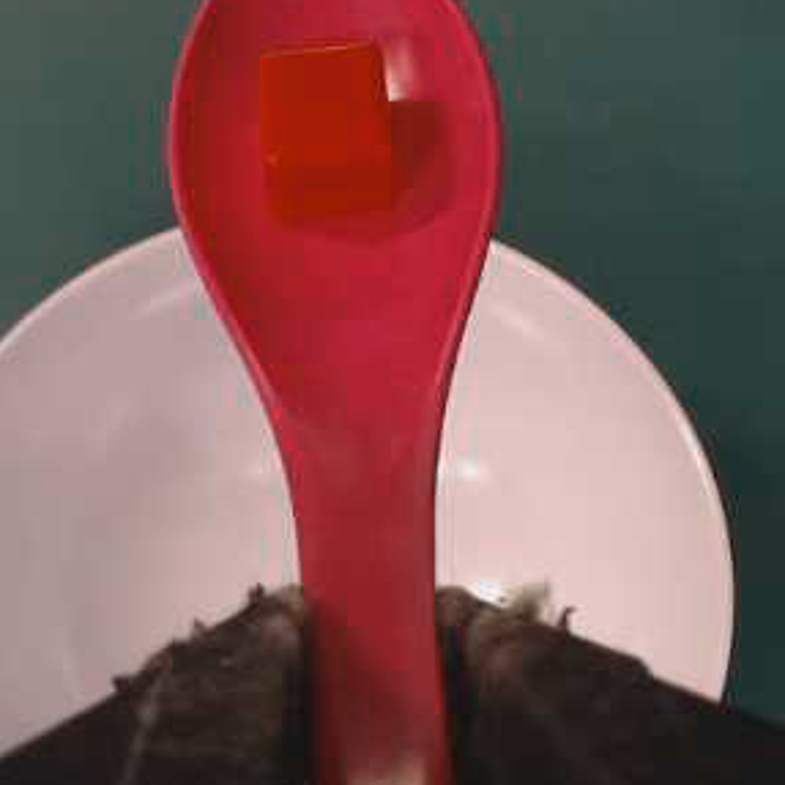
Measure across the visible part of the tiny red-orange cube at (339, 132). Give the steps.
True size ≈ 1.2 cm
Opposite edges: (262, 138), (393, 128)
Size in the image = √((393 − 262)² + (138 − 128)²) = 131 px
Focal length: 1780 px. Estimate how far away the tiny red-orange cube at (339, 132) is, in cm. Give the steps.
Distance from the camera = focal length × true size / size in the image = 1780 × 1.2 / 131 = 16.3 cm
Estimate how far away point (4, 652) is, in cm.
34.1
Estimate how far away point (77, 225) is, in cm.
42.4
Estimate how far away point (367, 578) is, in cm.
15.4
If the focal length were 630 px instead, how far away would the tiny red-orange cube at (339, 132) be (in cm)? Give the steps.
Distance from the camera = focal length × true size / size in the image = 630 × 1.2 / 131 = 5.8 cm
